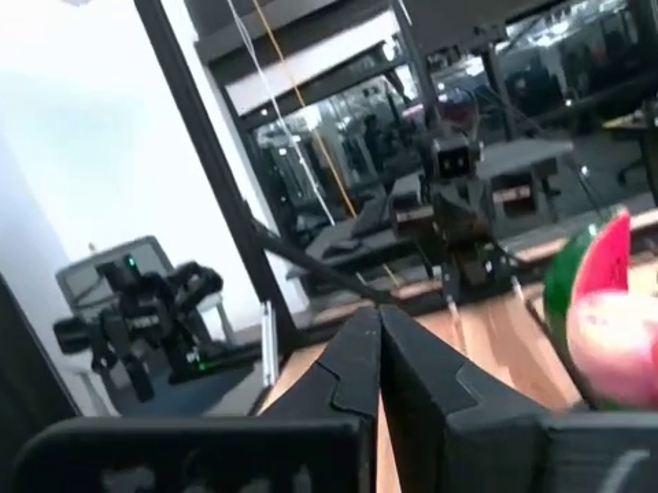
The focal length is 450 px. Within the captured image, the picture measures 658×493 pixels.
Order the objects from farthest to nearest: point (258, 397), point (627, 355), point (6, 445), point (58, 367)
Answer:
point (58, 367) → point (6, 445) → point (258, 397) → point (627, 355)

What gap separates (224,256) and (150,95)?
1268 millimetres

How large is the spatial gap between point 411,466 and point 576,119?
393.6cm

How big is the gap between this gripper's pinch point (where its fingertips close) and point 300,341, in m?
0.74

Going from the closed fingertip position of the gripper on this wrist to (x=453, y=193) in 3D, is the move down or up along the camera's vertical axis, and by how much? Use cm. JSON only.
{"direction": "up", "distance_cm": 8.5}

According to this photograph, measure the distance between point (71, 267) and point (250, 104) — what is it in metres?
2.33

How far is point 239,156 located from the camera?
375.3cm

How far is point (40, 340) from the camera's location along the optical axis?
2.46 meters

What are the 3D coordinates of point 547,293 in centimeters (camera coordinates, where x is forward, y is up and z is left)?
(36.7, -4.0, -18.5)

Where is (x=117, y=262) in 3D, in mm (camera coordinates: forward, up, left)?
(801, -28, 380)

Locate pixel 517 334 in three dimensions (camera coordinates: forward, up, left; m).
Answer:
(0.585, -0.118, -0.253)

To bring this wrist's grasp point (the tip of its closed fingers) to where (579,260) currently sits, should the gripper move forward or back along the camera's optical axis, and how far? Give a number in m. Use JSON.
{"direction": "forward", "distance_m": 0.227}

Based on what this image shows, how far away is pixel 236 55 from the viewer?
3611 millimetres

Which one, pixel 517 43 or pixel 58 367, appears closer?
pixel 58 367

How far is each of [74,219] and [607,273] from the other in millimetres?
3071

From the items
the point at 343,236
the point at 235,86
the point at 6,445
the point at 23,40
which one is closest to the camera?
the point at 343,236

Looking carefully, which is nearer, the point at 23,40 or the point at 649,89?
the point at 23,40

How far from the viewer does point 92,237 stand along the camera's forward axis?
2.85m

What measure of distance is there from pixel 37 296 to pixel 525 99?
11.877 ft

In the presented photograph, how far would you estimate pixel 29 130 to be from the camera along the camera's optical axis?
2.74m

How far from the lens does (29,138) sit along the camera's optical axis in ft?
8.98

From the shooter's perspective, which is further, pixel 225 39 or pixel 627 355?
pixel 225 39

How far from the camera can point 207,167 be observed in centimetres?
77.4

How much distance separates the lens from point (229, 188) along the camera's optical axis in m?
0.78

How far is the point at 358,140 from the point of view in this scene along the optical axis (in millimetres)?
3684

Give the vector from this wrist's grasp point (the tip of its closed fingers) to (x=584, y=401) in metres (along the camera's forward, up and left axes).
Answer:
(0.308, -0.132, -0.233)

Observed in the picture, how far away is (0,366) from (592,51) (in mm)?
4237
